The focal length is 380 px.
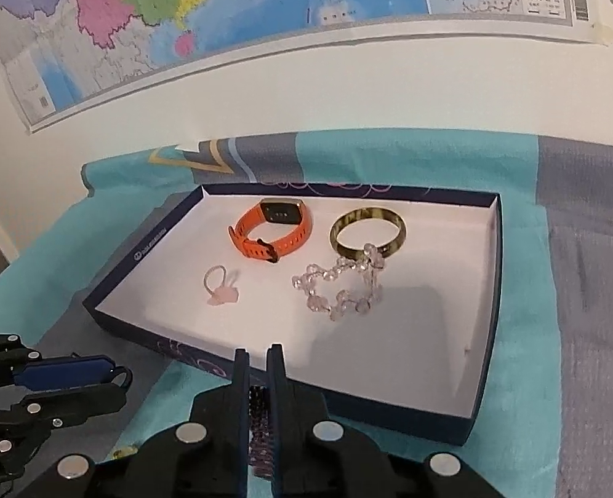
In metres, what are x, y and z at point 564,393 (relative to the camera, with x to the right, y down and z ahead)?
(0.148, 0.077, 0.164)

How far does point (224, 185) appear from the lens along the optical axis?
15.11 inches

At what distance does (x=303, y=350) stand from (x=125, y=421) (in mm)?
131

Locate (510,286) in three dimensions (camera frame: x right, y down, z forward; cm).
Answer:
(14.2, 2.4, 23.3)

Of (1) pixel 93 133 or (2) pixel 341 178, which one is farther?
(1) pixel 93 133

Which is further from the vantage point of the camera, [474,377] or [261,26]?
[261,26]

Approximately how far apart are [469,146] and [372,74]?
11.6cm

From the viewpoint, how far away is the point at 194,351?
0.709 feet

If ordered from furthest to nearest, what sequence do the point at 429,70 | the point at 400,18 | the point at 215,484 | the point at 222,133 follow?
the point at 222,133 → the point at 429,70 → the point at 400,18 → the point at 215,484

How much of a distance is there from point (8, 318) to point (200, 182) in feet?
1.024

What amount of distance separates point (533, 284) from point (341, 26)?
11.05 inches

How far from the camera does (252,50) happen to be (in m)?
0.369

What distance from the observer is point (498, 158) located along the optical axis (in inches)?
12.56

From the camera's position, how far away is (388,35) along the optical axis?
0.309 meters

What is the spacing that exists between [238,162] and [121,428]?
33.5 centimetres

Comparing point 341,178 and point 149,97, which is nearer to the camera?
point 341,178

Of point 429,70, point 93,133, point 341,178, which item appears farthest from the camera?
point 93,133

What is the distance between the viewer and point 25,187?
2.647ft

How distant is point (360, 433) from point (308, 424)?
0.013 metres

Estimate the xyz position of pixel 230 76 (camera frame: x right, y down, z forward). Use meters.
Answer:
(-0.083, -0.203, 0.402)

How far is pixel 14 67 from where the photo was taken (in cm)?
51.9

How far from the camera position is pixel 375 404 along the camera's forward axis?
0.540 feet

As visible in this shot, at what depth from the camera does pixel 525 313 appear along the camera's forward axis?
213 millimetres
